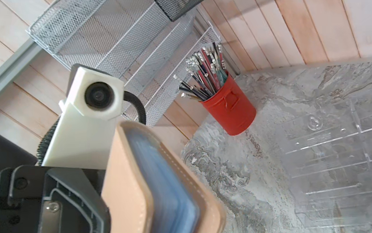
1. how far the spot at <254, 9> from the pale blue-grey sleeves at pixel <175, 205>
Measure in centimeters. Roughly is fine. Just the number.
60
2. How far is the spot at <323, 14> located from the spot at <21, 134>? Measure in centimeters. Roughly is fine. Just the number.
73
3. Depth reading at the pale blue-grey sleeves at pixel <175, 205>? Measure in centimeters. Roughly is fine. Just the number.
10
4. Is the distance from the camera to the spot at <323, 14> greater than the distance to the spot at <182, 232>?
Yes
